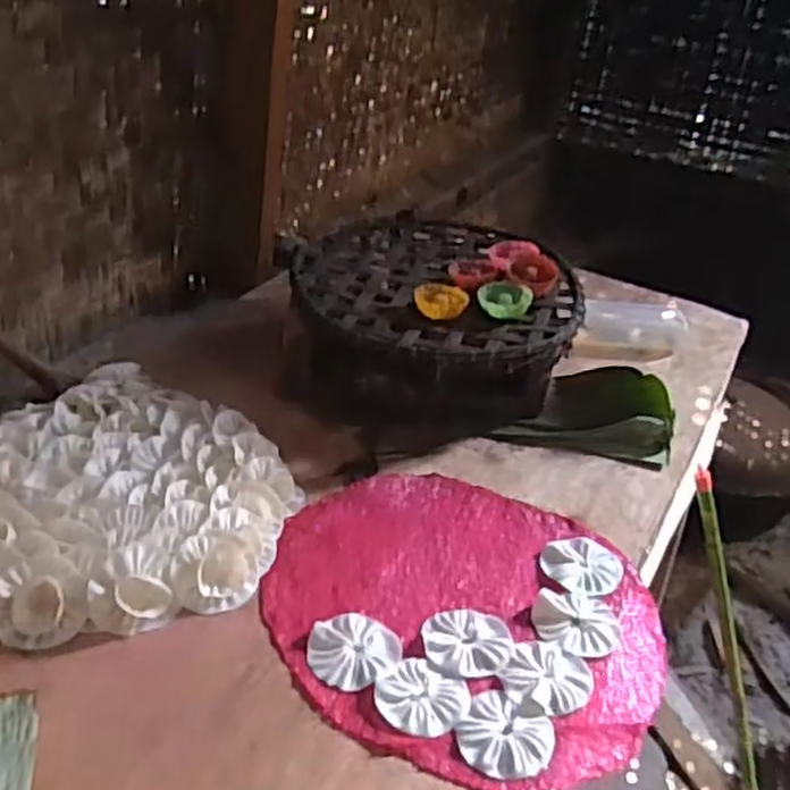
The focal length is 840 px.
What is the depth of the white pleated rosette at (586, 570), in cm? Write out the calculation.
Opposite edges: (538, 565), (623, 565)
Physical size ≈ 8.2 cm
Size in pixels = 623 − 538 = 85 px
Depth = focal length × physical size ÷ size in pixels = 840 × 8.2 ÷ 85 = 81.0 cm
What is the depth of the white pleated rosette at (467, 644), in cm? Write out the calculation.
Opposite edges: (422, 644), (514, 644)
Physical size ≈ 7.8 cm
Size in pixels = 514 − 422 = 92 px
Depth = focal length × physical size ÷ size in pixels = 840 × 7.8 ÷ 92 = 71.2 cm
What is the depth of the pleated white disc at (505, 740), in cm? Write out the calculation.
Opposite edges: (461, 717), (548, 765)
Physical size ≈ 7.6 cm
Size in pixels = √((548 − 461)² + (765 − 717)²) = 99 px
Depth = focal length × physical size ÷ size in pixels = 840 × 7.6 ÷ 99 = 64.5 cm
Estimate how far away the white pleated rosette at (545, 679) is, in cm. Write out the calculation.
Opposite edges: (510, 656), (588, 701)
Physical size ≈ 7.5 cm
Size in pixels = √((588 − 510)² + (701 − 656)²) = 90 px
Depth = focal length × physical size ÷ size in pixels = 840 × 7.5 ÷ 90 = 70.0 cm
